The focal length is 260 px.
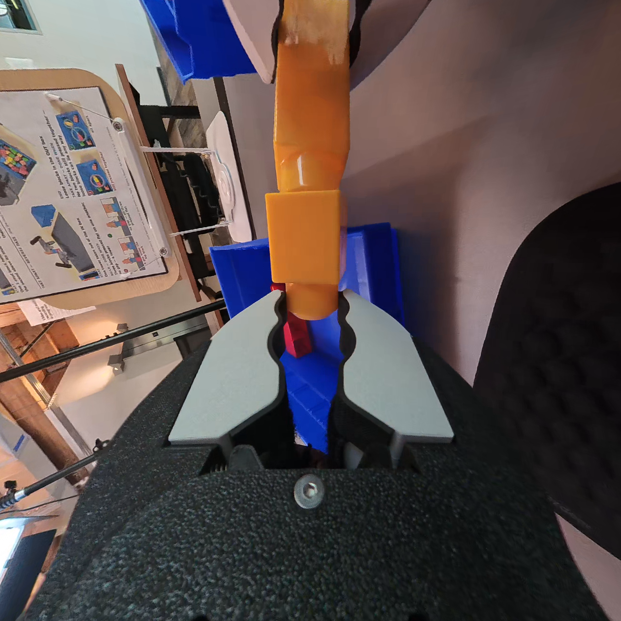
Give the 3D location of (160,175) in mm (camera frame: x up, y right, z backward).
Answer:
(743, -823, -1431)

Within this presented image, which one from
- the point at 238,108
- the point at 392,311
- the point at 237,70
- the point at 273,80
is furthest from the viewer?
the point at 238,108

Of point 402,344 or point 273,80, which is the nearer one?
point 402,344

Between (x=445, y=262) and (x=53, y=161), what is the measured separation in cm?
56.3

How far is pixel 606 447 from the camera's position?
12.4 cm

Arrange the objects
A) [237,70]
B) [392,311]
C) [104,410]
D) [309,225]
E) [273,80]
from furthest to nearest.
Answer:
1. [104,410]
2. [237,70]
3. [392,311]
4. [273,80]
5. [309,225]

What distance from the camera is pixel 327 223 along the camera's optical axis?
0.349 ft

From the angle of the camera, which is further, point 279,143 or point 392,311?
point 392,311

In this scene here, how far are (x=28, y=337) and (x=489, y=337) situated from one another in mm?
6869

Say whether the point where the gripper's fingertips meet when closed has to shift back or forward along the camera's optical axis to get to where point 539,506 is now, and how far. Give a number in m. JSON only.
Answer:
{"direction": "back", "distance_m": 0.094}

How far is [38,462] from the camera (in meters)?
2.75

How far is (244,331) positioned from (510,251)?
0.15 metres

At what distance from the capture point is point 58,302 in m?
0.47

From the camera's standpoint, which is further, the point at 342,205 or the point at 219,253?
the point at 219,253

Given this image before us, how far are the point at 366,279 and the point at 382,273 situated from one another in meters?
0.01

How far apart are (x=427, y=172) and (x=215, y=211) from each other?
1.96m

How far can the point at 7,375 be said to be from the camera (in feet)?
4.00

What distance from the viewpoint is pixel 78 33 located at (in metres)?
3.06

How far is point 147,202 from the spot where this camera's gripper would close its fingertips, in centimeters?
43.5

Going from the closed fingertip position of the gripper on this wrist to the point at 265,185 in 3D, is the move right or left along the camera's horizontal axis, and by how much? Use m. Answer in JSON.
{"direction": "left", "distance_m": 0.068}

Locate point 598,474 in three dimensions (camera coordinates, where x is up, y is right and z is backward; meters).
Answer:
(-0.082, 0.144, -0.130)

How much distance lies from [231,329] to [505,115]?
169 millimetres

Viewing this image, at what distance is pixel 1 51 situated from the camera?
282.4 cm

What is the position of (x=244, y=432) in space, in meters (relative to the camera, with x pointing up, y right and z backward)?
(-0.030, -0.016, -0.065)

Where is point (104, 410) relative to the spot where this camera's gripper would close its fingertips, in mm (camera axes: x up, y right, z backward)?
(-1662, -3410, -4172)

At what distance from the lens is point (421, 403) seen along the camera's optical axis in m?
0.07

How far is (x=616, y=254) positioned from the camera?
0.335ft
